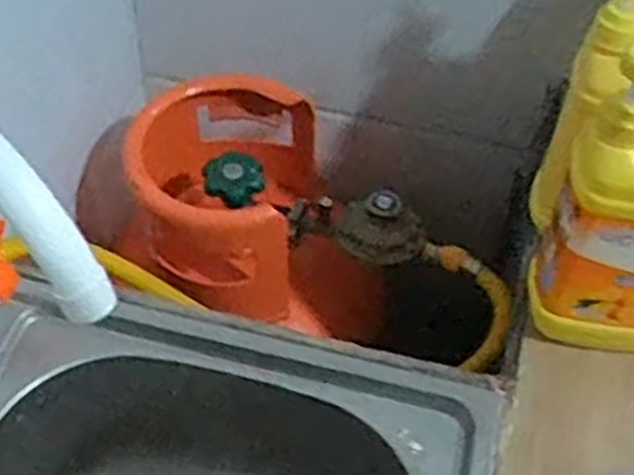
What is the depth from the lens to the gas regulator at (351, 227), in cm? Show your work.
Edge pixels: (291, 240), (421, 223)
True size across the view ≈ 12.1 cm
Size in the image = sqrt((421 - 291)^2 + (240 - 223)^2) = 131 px
Focal length ≈ 900 px
Depth = focal length * true size / size in the image = 900 * 12.1 / 131 = 83.1 cm
